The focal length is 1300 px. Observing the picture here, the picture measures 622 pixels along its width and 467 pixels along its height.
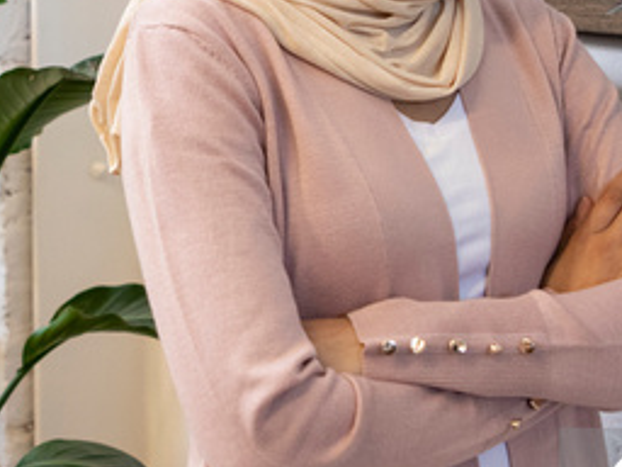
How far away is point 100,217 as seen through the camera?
2.43m

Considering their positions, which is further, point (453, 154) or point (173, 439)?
point (173, 439)

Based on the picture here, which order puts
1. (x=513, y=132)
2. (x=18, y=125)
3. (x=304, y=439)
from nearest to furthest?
(x=304, y=439) → (x=513, y=132) → (x=18, y=125)

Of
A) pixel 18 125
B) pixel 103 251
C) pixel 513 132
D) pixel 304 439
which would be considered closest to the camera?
pixel 304 439

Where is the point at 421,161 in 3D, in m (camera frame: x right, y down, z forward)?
(0.10, -0.07, 1.22)

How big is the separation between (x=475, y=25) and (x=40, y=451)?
3.15 ft

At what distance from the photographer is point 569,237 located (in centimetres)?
133

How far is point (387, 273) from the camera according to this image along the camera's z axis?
3.93ft

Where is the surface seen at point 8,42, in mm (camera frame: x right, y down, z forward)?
(-538, -339, 2256)

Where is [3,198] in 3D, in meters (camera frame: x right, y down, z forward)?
(-0.56, -0.06, 2.32)

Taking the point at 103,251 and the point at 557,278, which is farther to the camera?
the point at 103,251

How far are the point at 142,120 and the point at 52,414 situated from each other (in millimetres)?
1365

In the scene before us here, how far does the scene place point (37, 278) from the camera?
92.4 inches

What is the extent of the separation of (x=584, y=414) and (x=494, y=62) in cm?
36

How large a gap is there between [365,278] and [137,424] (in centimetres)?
143

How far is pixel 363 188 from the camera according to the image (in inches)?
46.6

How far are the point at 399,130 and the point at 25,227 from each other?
1273mm

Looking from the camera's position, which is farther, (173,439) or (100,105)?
(173,439)

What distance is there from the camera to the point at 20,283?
2.35 metres

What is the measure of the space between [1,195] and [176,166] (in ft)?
4.19

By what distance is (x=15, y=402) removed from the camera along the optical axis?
238 cm

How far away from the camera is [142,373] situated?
2.53m

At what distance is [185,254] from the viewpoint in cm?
112
